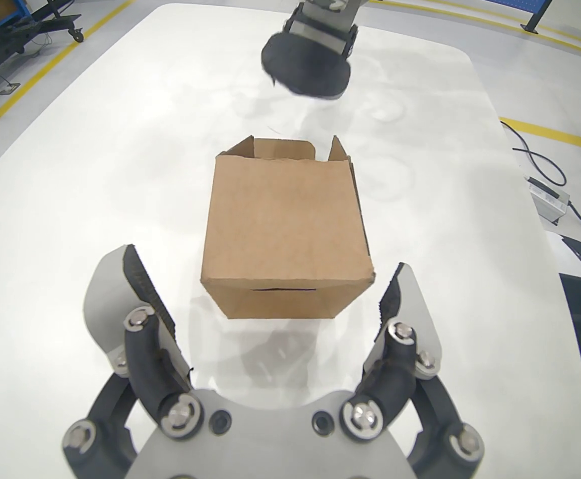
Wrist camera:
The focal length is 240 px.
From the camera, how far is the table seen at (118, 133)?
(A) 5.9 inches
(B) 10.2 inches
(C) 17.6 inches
(B)
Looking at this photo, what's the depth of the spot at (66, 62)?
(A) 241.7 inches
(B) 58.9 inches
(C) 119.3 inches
(B)
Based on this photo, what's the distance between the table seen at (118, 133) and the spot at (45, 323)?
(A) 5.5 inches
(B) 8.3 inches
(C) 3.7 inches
(B)
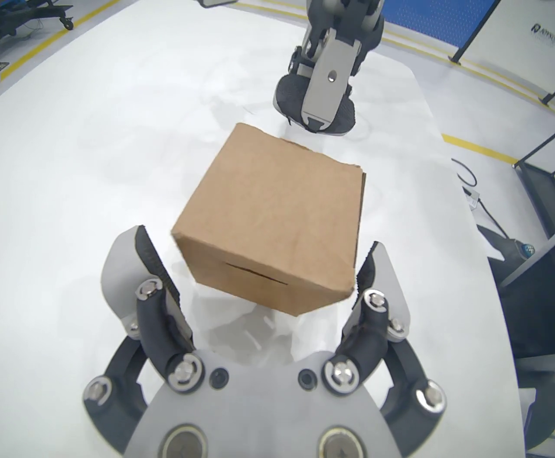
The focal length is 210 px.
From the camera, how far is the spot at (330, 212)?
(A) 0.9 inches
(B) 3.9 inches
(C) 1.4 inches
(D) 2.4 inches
(B)
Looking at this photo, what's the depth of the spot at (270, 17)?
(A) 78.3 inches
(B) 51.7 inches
(A)
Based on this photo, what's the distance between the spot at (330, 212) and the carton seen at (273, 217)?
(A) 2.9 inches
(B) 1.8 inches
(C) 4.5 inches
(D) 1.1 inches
(D)
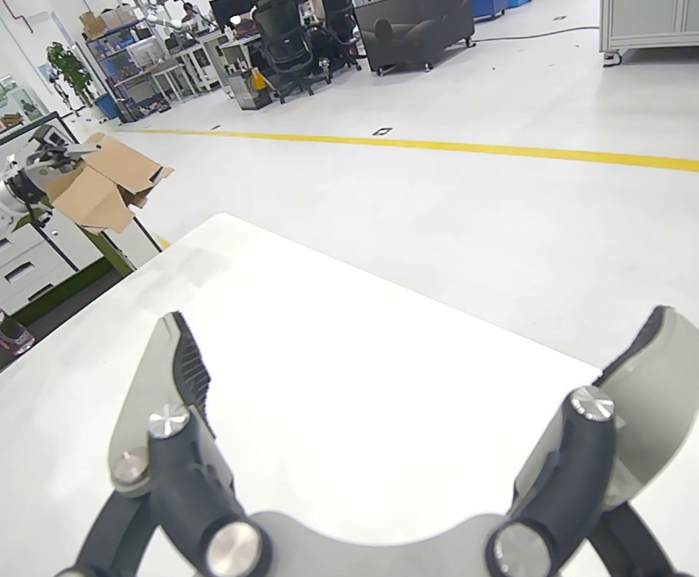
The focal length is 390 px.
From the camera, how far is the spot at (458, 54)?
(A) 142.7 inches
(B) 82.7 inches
(A)
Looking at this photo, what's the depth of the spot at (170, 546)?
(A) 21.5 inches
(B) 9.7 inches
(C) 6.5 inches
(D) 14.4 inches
(D)
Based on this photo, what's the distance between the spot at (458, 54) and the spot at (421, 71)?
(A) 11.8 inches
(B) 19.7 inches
(B)
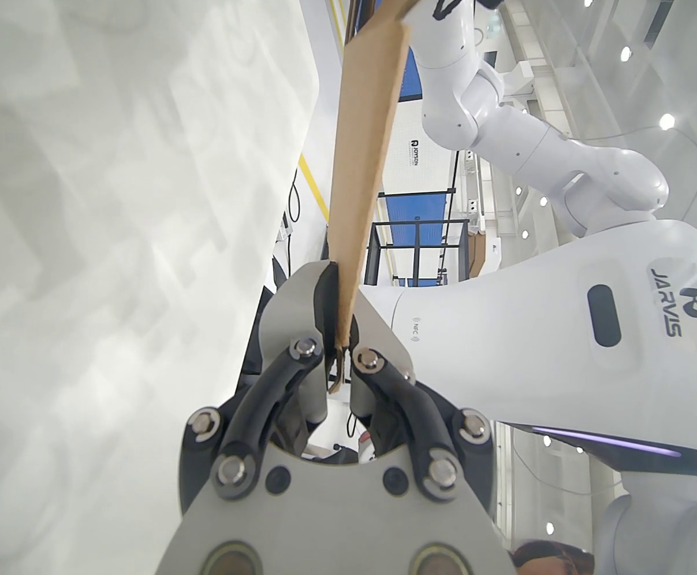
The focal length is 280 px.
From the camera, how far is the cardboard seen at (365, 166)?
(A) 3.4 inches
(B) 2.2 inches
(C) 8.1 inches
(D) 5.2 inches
(A)
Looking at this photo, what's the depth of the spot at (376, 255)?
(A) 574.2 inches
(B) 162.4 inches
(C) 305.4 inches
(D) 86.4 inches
(D)
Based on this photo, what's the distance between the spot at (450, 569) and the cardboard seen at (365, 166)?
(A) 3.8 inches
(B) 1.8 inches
(A)
